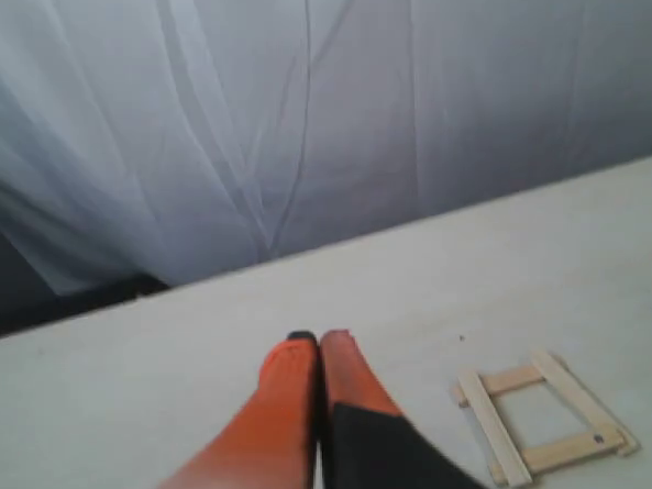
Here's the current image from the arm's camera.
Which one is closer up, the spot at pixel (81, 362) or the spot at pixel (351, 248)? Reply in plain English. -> In the depth comparison of the spot at pixel (81, 362) and the spot at pixel (351, 248), the closer one is the spot at pixel (81, 362).
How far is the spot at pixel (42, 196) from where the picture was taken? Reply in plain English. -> Measured from the camera, the spot at pixel (42, 196) is 0.771 m away.
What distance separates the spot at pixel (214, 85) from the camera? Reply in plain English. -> In this image, the depth of the spot at pixel (214, 85) is roughly 0.680 m.
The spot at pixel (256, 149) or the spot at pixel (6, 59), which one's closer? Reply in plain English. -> From the camera's viewpoint, the closer of the spot at pixel (6, 59) and the spot at pixel (256, 149) is the spot at pixel (6, 59).
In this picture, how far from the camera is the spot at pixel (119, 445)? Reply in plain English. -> Along the camera's viewing axis, the spot at pixel (119, 445) is 0.518 m out.
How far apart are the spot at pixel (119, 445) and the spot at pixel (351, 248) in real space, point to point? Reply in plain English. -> Measured in 3D, the distance from the spot at pixel (119, 445) to the spot at pixel (351, 248) is 0.353 m.
